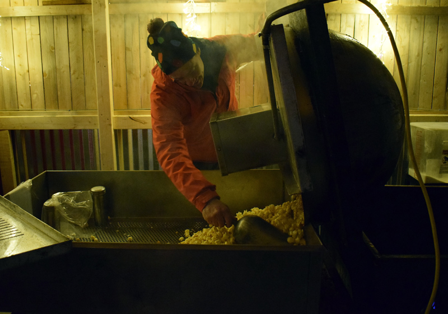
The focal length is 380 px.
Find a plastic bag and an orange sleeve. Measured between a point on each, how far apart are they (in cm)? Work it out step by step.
Plastic bag: at (74, 206), depth ≈ 170.2 cm
Orange sleeve: at (176, 149), depth ≈ 155.4 cm
Difference across the image ≈ 53.9 cm
Depth difference = 170.2 - 155.4 = 14.8 cm
Total distance = √(difference across the image² + depth difference²) = √(53.9² + 14.8²) = 55.9 cm
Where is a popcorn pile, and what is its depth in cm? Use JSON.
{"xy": [269, 213], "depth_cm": 155.3}
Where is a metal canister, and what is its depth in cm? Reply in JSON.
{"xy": [99, 205], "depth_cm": 172.8}
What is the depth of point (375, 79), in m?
1.052
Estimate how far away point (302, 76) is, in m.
1.025
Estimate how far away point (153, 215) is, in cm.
181.0
